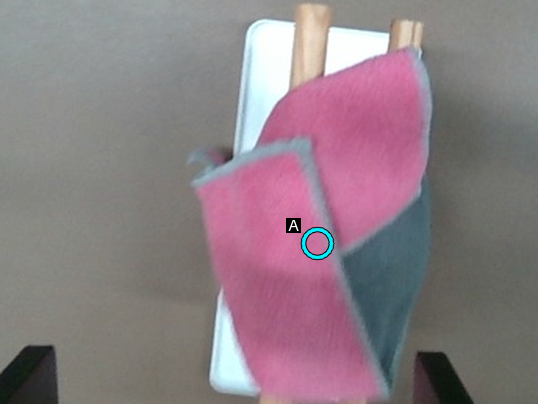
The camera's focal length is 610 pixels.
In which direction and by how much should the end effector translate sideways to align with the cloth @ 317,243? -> 2.7 cm to the right
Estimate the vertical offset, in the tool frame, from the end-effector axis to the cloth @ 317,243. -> 1.9 cm up
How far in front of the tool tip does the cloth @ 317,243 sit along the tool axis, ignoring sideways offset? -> ~8.4 cm
